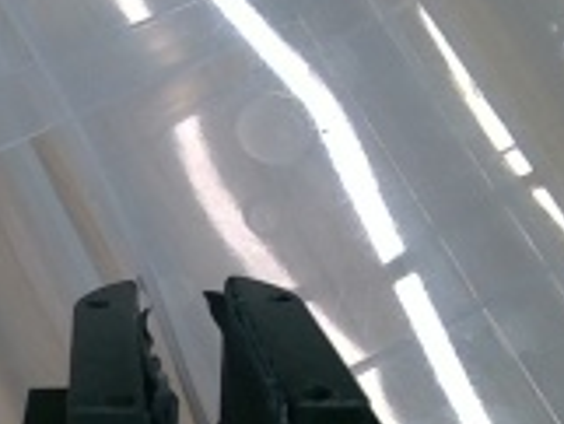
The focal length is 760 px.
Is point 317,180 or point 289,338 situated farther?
point 317,180

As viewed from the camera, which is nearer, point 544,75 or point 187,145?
point 187,145

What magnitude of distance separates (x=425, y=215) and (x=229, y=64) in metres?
0.103

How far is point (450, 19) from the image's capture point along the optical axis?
37.5cm

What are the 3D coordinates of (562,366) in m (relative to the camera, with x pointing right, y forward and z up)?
(0.108, 0.326, -0.062)

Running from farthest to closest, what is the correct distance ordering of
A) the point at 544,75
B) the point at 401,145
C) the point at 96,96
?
1. the point at 544,75
2. the point at 401,145
3. the point at 96,96

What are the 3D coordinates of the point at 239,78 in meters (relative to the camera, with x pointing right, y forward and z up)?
(-0.019, 0.335, 0.056)

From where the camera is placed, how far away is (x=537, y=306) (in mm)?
333

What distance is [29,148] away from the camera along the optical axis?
0.298 metres

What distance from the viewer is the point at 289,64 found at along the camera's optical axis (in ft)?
1.128

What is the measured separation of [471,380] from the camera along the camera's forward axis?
0.313m

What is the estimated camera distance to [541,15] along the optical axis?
0.388m

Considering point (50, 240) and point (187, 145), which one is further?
point (187, 145)

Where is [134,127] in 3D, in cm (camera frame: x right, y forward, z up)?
(-6.1, 31.4, 3.5)

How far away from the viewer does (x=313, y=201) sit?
323 mm

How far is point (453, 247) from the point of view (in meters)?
0.332

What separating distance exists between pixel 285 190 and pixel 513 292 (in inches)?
3.95

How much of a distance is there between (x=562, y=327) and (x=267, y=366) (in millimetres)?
274

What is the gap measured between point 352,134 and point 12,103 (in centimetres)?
14.3

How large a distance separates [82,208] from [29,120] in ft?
0.144

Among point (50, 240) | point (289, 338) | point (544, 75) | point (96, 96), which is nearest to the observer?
point (289, 338)

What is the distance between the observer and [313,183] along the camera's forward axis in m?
0.326

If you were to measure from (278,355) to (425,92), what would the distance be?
0.939 feet
